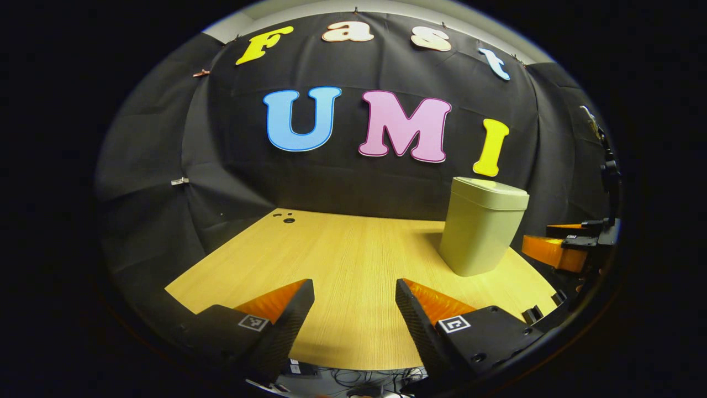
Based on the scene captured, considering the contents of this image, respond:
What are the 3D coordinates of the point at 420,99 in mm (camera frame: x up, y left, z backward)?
(477, -263, -548)

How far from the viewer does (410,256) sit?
20.97 inches

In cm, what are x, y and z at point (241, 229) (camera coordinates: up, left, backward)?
(-14.5, 59.5, -79.1)

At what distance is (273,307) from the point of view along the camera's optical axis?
0.304 ft

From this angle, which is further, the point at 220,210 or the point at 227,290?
the point at 220,210

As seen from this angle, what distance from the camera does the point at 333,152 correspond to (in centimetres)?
69.8

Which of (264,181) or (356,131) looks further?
(264,181)

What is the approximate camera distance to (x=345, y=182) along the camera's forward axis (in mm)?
758

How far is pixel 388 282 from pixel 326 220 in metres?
0.45

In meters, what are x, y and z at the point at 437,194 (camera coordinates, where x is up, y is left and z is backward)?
(0.053, -0.371, -0.723)

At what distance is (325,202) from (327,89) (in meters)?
0.57

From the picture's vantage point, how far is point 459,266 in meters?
0.42

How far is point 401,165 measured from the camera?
693 millimetres

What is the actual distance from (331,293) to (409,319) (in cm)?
31.9

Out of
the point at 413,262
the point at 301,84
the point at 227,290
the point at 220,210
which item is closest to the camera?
the point at 227,290

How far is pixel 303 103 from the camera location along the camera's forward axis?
59.7 cm

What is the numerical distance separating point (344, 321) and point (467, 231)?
0.38 metres

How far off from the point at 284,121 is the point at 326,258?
0.63 meters

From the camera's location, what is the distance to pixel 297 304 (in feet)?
0.35

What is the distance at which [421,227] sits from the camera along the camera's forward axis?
2.457 feet

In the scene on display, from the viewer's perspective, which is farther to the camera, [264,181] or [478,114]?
[264,181]

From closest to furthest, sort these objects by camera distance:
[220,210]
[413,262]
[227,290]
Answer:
[227,290] → [413,262] → [220,210]

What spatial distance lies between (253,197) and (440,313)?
0.92 meters
